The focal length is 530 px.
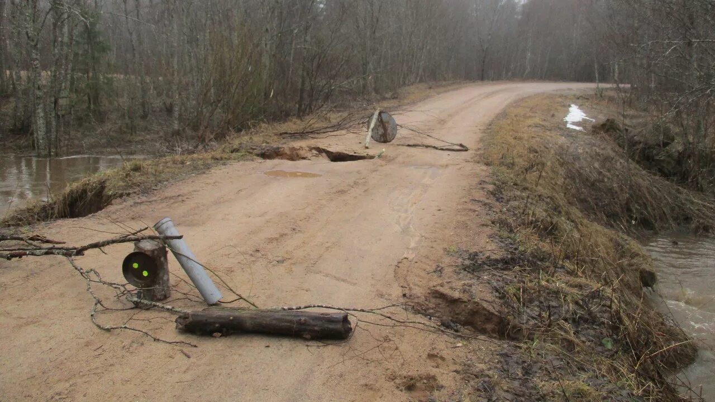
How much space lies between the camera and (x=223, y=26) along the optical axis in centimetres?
1440

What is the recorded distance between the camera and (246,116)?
562 inches

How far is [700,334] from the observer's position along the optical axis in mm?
6738

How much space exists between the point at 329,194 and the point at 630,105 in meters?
20.8

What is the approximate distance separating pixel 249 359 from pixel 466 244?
10.2 ft

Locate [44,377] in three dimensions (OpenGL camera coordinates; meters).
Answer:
(-2.03, -1.15, -3.44)

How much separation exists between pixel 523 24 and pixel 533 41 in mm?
2316

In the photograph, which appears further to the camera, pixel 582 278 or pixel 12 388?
pixel 582 278

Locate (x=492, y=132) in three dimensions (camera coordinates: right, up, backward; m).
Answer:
(3.63, 1.83, -14.18)

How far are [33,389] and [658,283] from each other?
856 cm

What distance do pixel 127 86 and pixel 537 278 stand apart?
84.4 feet

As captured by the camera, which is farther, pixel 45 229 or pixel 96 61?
pixel 96 61

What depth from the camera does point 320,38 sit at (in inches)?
643

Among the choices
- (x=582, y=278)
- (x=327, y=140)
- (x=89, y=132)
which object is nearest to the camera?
(x=582, y=278)

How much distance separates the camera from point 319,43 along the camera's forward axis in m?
16.1

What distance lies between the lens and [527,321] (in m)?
4.57

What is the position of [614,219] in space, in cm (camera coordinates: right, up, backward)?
(585, -43, -1204)

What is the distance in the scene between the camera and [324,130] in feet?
43.1

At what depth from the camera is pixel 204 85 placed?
13203mm

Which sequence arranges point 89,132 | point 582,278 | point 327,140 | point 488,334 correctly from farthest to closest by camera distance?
point 89,132, point 327,140, point 582,278, point 488,334

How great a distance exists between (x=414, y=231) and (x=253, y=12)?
60.9 ft

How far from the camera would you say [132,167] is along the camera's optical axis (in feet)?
28.3

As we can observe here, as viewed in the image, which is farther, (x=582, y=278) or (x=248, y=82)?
(x=248, y=82)
